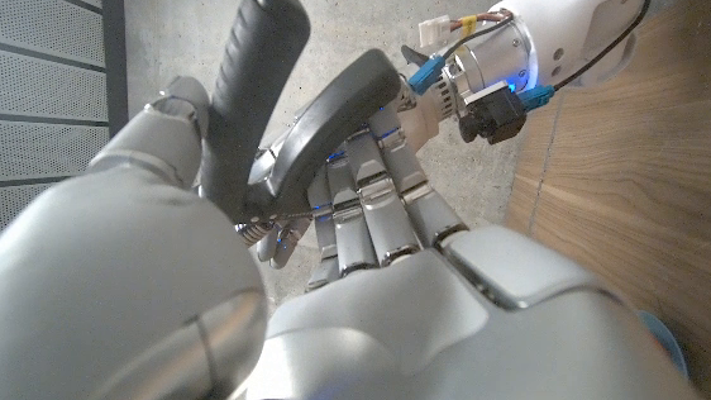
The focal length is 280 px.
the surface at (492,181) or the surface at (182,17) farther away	surface at (182,17)
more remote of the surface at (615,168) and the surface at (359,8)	surface at (359,8)
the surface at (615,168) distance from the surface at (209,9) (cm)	123.3
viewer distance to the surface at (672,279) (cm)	24.9
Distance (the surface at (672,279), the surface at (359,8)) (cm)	90.3
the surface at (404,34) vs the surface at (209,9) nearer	surface at (404,34)
